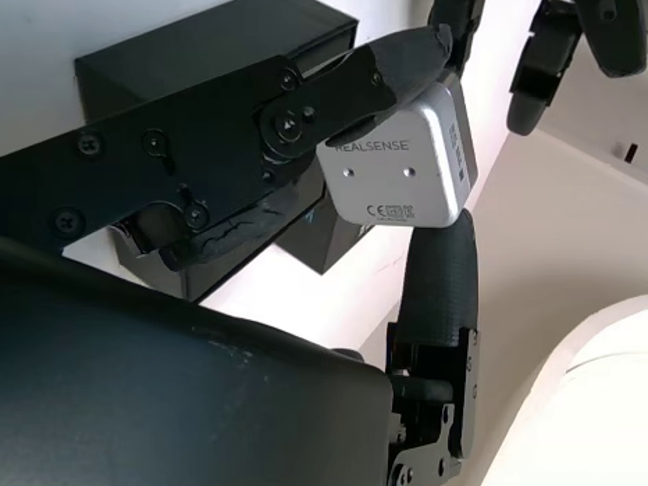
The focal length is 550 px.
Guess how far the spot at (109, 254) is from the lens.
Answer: 19.6 centimetres
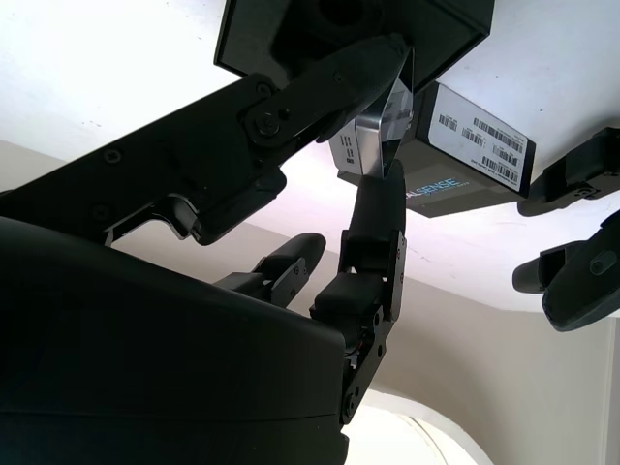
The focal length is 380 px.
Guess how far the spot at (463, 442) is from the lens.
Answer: 75.7 centimetres
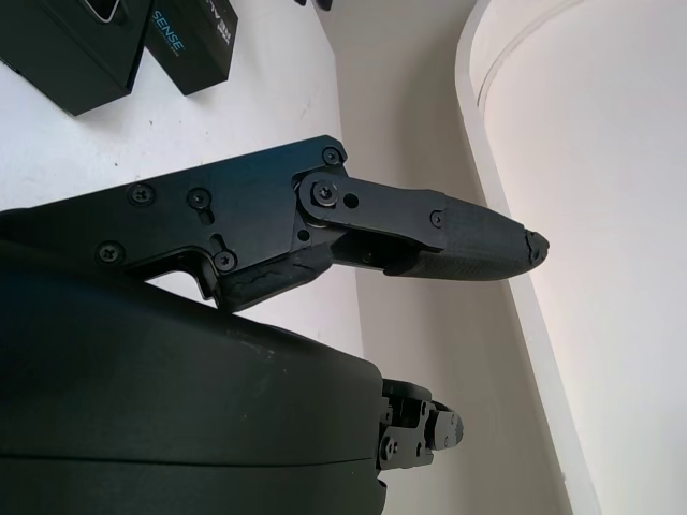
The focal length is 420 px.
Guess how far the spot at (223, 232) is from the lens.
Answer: 7.7 centimetres
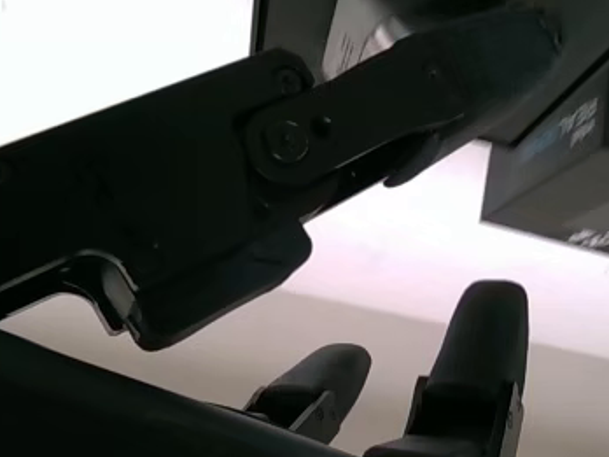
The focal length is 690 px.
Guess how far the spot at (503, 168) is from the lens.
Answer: 28.6 centimetres
